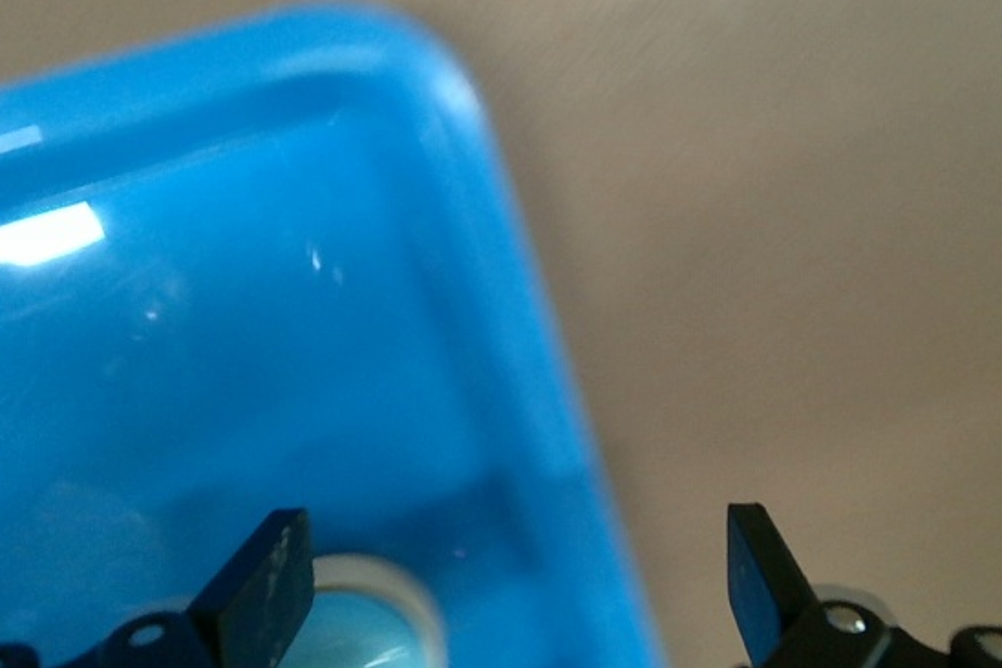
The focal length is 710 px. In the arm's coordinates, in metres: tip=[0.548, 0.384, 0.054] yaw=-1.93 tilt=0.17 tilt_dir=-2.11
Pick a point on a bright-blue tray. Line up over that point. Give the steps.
Bright-blue tray: at (258, 290)
Spot straight below the gripper: (502, 443)
Offset right in the image ≈ -0.066 m
Offset up in the image ≈ 0.048 m
Image right, in the arm's axes = (cos(yaw), sin(yaw)) = (cos(-1.93), sin(-1.93)) = (-0.352, -0.936)
Image up, in the arm's axes = (-sin(yaw), cos(yaw)) = (0.936, -0.352)
Move = offset right × image right + offset up × image up = -0.066 × (-0.352, -0.936) + 0.048 × (0.936, -0.352) = (0.068, 0.045) m
New position = tip + move = (0.548, 0.384) + (0.068, 0.045) = (0.616, 0.429) m
Length of the move = √(0.068² + 0.045²) = 0.082 m
Lined up before the move (within 0.02 m)? 0.082 ≥ 0.02, so no
